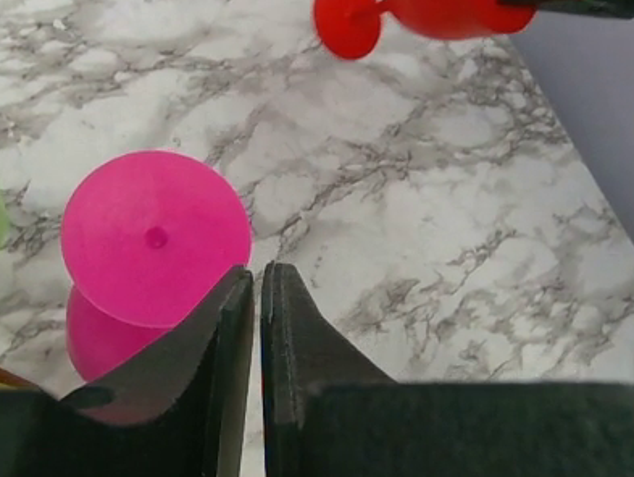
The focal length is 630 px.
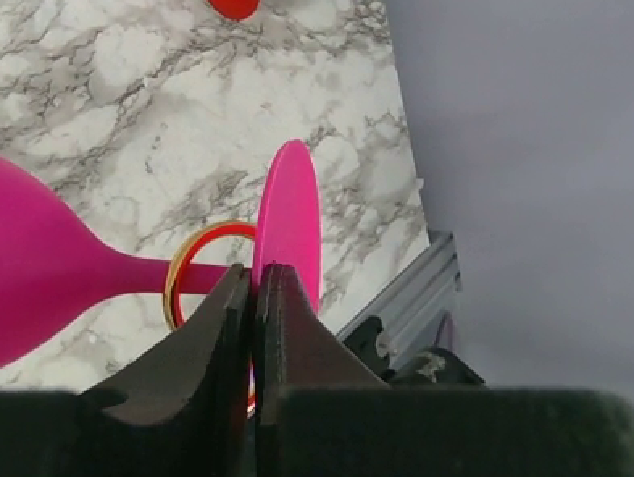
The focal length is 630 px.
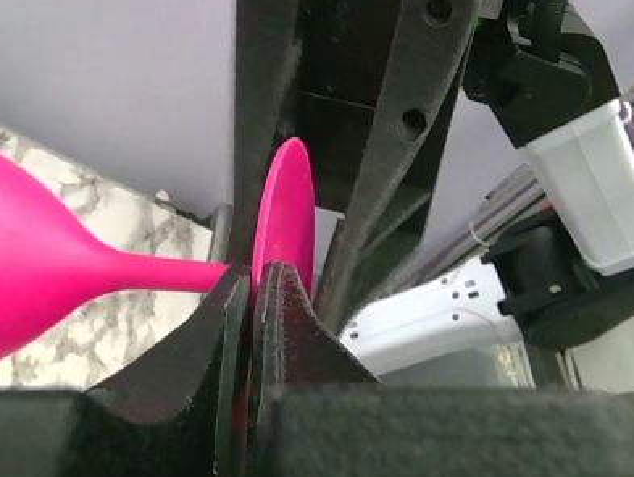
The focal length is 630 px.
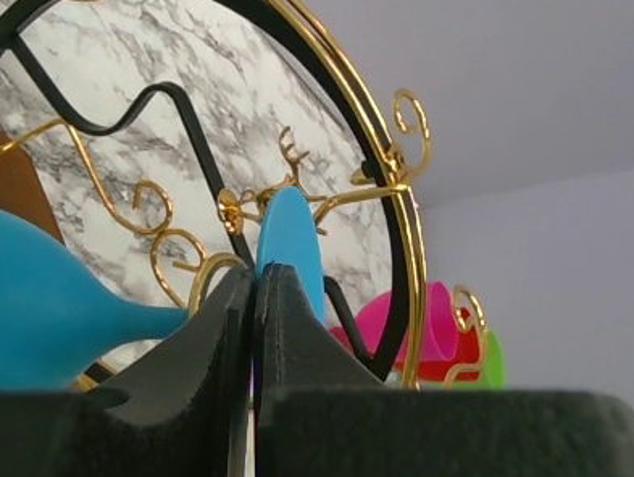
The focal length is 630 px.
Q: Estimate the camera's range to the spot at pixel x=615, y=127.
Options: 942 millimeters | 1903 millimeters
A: 942 millimeters
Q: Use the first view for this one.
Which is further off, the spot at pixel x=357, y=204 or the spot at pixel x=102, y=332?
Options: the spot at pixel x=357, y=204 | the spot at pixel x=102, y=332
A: the spot at pixel x=357, y=204
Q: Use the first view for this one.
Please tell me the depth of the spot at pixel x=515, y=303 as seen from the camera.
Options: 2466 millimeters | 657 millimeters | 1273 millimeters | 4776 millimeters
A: 657 millimeters
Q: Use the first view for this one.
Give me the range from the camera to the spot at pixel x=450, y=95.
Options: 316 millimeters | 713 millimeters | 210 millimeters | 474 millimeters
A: 713 millimeters
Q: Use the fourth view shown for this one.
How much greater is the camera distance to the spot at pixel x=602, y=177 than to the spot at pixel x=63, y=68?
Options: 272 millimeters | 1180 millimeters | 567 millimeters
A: 567 millimeters
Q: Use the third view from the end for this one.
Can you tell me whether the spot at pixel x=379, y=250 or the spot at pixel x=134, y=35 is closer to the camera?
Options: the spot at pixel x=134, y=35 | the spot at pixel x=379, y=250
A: the spot at pixel x=134, y=35
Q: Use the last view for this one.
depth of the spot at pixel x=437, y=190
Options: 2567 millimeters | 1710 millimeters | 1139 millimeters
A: 1139 millimeters
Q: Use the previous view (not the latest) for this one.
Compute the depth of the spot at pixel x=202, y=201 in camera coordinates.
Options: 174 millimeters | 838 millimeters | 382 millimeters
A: 838 millimeters
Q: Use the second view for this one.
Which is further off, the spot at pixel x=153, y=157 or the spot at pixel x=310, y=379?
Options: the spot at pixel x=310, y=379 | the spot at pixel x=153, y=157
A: the spot at pixel x=153, y=157
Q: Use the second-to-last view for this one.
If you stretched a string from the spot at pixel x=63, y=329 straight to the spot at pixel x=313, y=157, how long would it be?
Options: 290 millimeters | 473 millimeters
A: 473 millimeters
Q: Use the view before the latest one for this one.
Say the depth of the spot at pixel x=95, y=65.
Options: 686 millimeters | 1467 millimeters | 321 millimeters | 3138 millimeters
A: 686 millimeters
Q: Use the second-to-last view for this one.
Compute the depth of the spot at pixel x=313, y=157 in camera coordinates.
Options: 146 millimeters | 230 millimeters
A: 230 millimeters
